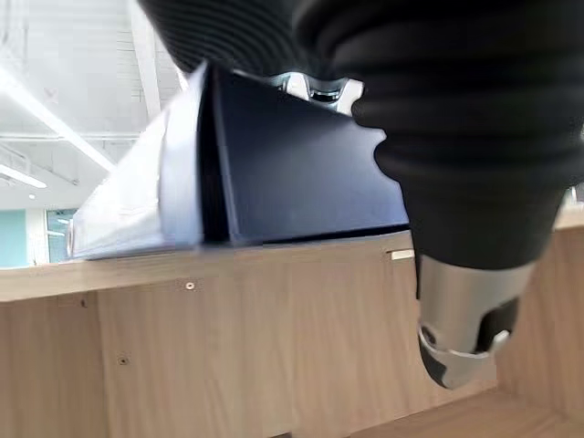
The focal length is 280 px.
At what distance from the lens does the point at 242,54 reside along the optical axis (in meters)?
0.08

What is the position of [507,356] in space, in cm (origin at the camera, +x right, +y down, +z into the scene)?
(41.0, 23.8, 56.1)

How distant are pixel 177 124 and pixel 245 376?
1.462 feet

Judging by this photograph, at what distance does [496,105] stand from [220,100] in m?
0.06

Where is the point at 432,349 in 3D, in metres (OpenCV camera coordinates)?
(0.038, 0.032, 0.081)

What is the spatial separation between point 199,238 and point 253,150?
0.03 metres

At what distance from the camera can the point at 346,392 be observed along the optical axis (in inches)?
18.88

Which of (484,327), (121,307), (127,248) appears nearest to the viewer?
(484,327)

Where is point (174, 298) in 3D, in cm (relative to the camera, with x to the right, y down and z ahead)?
(-18.4, 9.5, 42.7)

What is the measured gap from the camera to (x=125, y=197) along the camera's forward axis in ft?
0.36

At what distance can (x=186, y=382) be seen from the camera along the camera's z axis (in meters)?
0.42

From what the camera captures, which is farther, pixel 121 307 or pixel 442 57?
pixel 121 307

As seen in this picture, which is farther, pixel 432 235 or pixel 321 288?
pixel 321 288

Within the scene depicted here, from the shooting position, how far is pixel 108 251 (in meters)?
0.14

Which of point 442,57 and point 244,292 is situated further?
point 244,292

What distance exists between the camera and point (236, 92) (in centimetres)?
8.0

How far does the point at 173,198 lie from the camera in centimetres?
7.9

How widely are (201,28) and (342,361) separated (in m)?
0.50

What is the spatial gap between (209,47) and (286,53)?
22 millimetres

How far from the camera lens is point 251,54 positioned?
3.31 inches

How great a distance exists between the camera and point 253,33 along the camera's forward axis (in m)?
0.08

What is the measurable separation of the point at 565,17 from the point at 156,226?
0.10 metres

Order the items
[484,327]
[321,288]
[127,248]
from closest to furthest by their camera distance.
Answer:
[484,327] → [127,248] → [321,288]
